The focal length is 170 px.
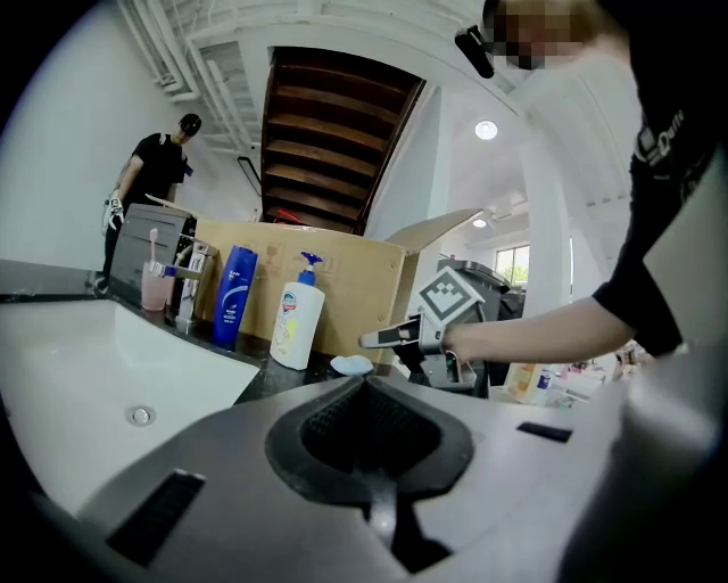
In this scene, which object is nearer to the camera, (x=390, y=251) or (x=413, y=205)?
(x=390, y=251)

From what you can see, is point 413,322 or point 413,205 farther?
point 413,205

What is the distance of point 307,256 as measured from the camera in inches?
11.91

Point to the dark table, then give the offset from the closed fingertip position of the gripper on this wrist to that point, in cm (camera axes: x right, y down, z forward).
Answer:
[267, 370], offset (-16.1, 7.4, 12.9)

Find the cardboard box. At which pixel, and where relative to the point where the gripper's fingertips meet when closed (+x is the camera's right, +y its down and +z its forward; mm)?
(365, 285), offset (-4, -66, 264)

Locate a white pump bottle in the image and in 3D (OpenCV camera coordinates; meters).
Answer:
[297, 323], at (-0.111, 0.056, 0.274)

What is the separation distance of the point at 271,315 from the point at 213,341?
0.433ft

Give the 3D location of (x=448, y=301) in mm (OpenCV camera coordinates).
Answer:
(111, 14, 211)

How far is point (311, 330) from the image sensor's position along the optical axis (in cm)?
28.5

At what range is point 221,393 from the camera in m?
0.15

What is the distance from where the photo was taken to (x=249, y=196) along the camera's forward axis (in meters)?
2.59

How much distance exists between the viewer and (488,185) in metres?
2.26

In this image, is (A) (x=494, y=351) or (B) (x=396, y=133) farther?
(B) (x=396, y=133)

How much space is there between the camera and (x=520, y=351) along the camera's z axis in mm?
186

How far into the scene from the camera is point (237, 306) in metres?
0.29

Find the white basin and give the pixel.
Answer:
[81, 366]

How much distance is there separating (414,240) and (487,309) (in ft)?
2.45

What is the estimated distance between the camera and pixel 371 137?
135.7 centimetres

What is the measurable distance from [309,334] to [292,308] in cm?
5.4

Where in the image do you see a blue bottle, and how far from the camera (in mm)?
[236,297], 283 mm

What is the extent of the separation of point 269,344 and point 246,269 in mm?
167

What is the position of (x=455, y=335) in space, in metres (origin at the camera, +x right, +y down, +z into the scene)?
(0.134, 0.065, 0.229)

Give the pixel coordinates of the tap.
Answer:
(188, 285)
